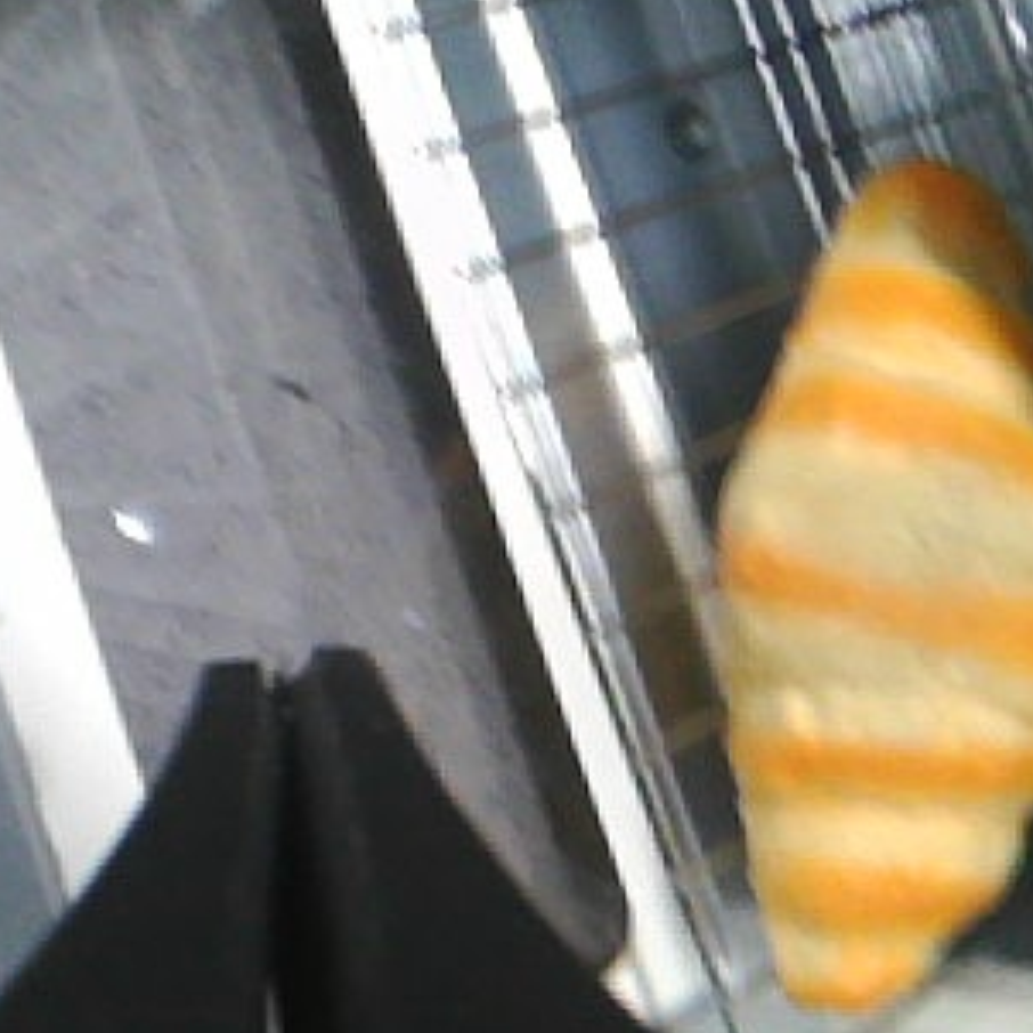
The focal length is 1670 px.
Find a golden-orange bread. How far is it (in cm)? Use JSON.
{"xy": [928, 655], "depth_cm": 27.3}
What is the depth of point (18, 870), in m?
0.277
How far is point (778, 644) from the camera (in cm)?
28.1
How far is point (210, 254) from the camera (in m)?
0.361
